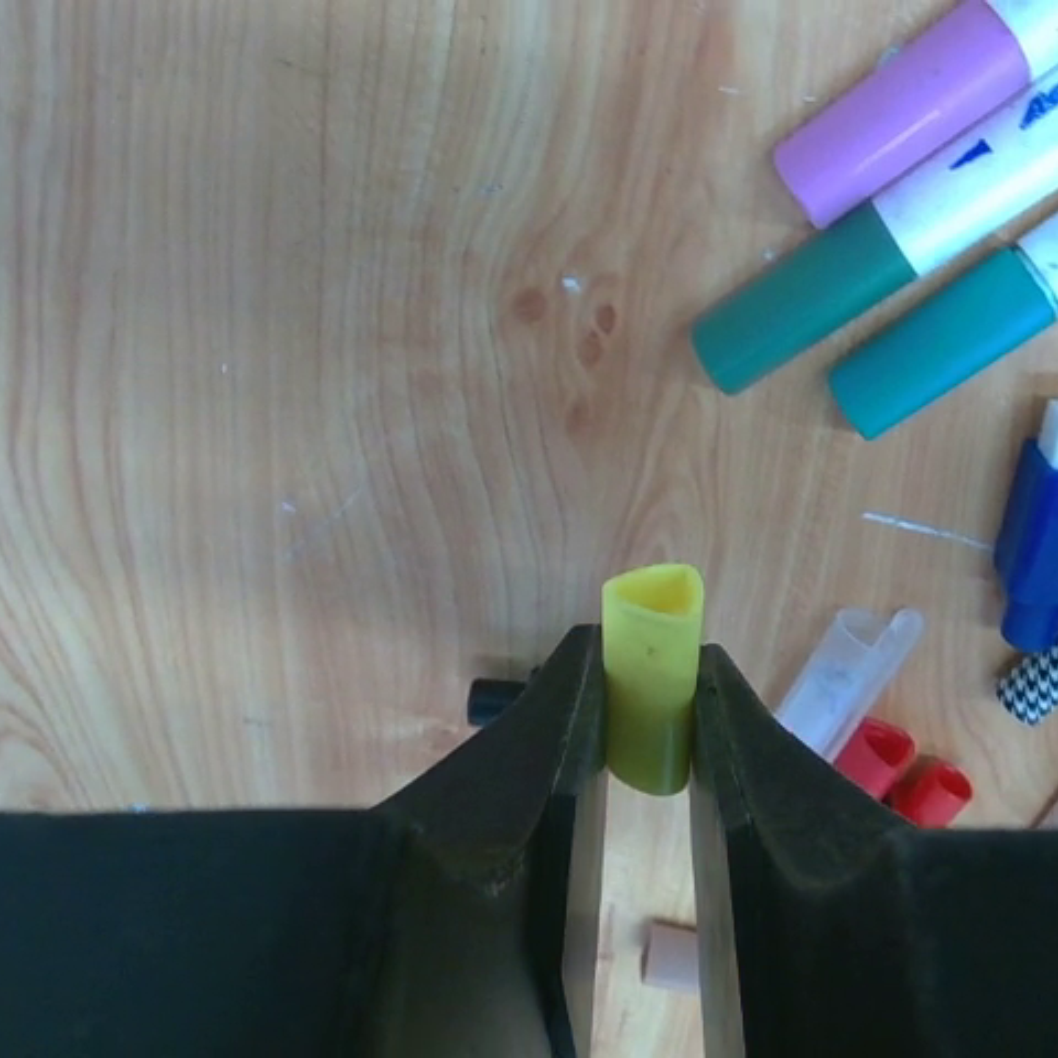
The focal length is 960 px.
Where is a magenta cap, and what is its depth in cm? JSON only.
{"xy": [955, 71], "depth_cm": 11.2}
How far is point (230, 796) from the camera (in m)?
0.199
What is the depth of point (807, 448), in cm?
14.9
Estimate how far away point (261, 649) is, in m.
0.177
